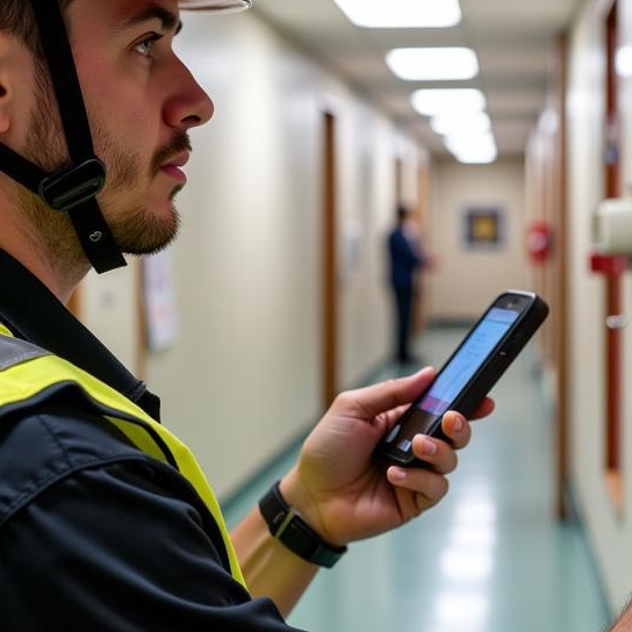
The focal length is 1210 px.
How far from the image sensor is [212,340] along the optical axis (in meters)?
5.55

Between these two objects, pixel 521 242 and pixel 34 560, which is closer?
pixel 34 560

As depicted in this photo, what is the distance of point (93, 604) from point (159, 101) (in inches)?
19.4

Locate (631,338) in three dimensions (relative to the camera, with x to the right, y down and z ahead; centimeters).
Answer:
(97, 7, 367)

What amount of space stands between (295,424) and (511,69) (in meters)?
2.95

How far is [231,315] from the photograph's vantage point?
5933 millimetres

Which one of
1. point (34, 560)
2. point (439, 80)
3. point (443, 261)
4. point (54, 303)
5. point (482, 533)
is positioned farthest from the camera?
point (443, 261)

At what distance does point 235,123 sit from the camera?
5.84 m

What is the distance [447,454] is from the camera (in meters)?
1.38

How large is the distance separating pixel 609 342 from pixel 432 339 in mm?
10899

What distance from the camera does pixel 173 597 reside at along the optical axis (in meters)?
0.75

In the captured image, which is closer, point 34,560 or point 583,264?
point 34,560

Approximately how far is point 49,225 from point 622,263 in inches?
126

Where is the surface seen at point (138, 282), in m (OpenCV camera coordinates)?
(-0.65, -0.12, 4.47)

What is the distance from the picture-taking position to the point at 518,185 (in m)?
18.1

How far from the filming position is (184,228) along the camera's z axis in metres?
4.98

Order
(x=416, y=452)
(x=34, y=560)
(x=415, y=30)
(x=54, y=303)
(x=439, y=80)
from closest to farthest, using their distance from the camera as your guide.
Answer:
(x=34, y=560) → (x=54, y=303) → (x=416, y=452) → (x=415, y=30) → (x=439, y=80)

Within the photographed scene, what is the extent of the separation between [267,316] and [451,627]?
9.69ft

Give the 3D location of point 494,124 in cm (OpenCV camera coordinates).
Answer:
(186, -199, 1255)

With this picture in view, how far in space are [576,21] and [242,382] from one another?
2502mm

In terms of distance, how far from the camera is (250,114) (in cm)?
616

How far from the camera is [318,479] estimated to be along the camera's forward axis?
1472 millimetres

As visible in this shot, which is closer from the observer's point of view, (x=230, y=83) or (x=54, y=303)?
(x=54, y=303)
